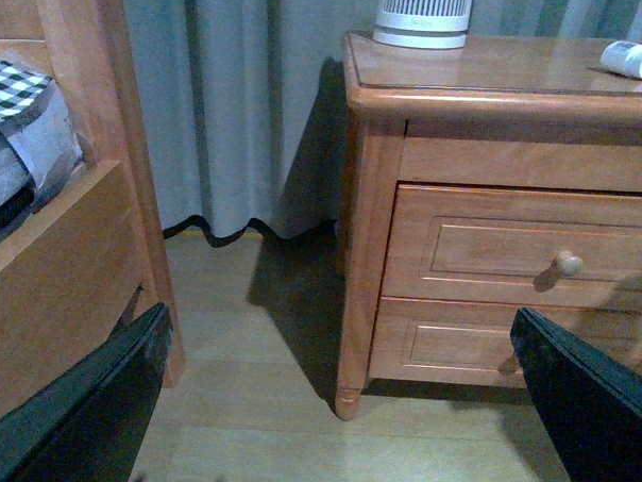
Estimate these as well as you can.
Question: What's the approach distance from the fingertips to the drawer at column 463, row 245? A rough figure will do.
Answer: 31 centimeters

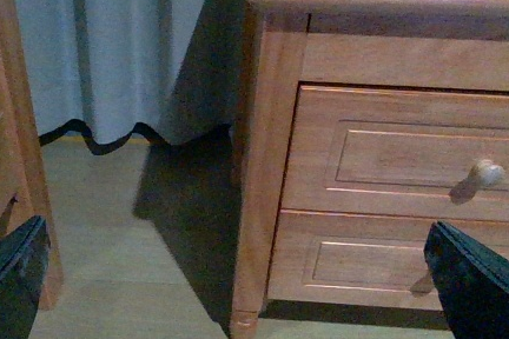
Question: What's the approach distance from the fingertips to the drawer at column 372, row 152? A rough figure will do.
Answer: 31 centimeters

